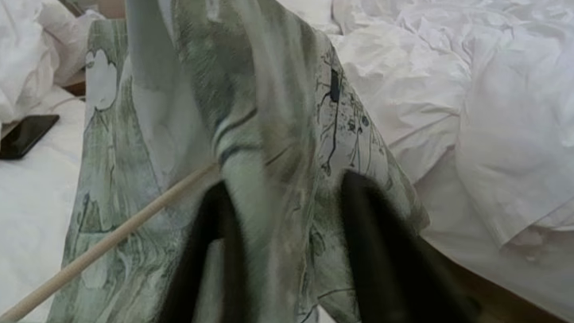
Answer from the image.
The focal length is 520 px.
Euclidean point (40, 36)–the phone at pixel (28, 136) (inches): 7.9
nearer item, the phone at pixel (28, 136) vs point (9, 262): point (9, 262)
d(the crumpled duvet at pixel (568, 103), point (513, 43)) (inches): 9.5
